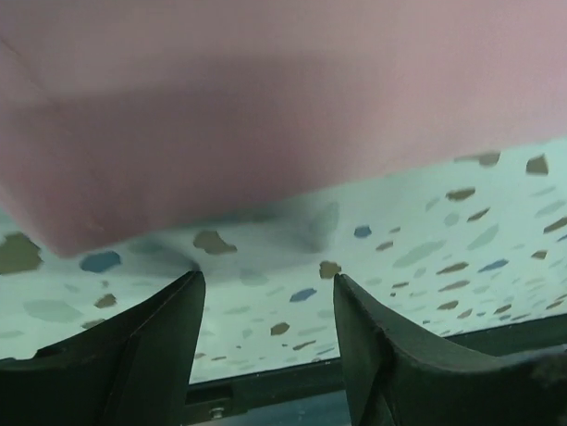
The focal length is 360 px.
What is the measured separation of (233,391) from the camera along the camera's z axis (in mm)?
309

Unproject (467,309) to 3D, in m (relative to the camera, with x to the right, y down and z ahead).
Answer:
(0.144, 0.076, 0.277)

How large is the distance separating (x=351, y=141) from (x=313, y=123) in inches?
0.60

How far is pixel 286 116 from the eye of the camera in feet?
0.316

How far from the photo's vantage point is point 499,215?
165 millimetres

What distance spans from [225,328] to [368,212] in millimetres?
113

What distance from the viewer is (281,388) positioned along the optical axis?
1.106 ft

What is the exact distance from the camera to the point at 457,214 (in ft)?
0.513

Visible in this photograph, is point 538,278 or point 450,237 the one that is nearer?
point 450,237

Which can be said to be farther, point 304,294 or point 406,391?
point 304,294

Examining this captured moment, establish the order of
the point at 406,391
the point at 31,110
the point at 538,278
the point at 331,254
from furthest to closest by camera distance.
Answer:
the point at 538,278, the point at 331,254, the point at 31,110, the point at 406,391

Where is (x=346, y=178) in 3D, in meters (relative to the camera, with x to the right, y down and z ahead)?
(0.021, -0.012, 0.122)

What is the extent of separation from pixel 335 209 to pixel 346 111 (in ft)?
0.146

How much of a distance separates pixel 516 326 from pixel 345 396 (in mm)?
215

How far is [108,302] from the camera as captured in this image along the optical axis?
15.5 centimetres

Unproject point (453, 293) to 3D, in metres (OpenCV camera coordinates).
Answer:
(0.115, 0.054, 0.239)

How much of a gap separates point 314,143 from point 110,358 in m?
0.074

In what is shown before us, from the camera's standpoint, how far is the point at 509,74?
0.100 metres

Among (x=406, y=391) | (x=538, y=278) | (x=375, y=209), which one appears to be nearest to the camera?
(x=406, y=391)

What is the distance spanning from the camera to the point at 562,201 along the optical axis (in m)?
0.168

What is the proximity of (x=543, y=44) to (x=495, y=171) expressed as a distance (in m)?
0.053

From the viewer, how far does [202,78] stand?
0.272 ft

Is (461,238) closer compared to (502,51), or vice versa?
(502,51)
